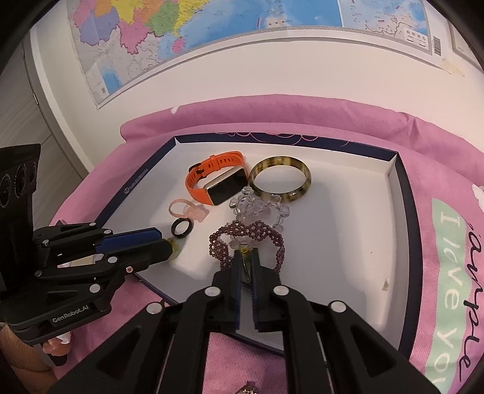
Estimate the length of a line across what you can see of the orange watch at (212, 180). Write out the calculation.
True span ≈ 6.0 cm
Edges: (189, 193), (244, 164)
Apparent span = √((244 − 189)² + (193 − 164)²) = 62 px
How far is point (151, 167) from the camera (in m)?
0.230
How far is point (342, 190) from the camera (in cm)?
15.4
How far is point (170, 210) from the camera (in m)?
0.185
